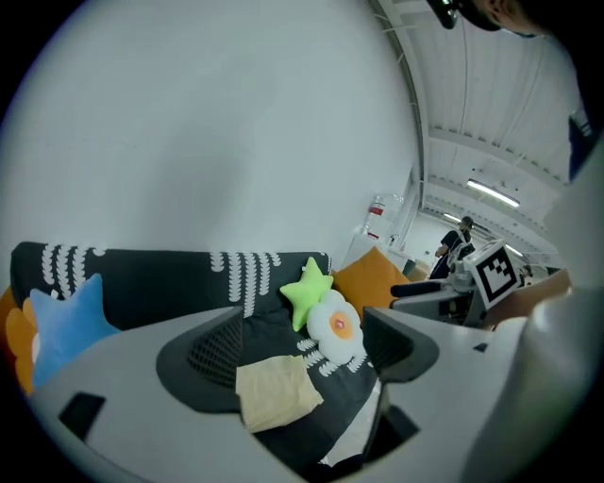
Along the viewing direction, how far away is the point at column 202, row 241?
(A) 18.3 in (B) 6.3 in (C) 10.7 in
A
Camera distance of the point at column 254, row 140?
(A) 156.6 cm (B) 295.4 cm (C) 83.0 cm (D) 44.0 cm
D
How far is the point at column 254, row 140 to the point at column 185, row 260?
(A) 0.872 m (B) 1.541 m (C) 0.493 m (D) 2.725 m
C
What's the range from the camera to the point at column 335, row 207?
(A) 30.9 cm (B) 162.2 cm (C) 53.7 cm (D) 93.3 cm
D
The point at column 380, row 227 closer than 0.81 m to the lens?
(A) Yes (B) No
B
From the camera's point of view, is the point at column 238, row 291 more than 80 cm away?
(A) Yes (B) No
B
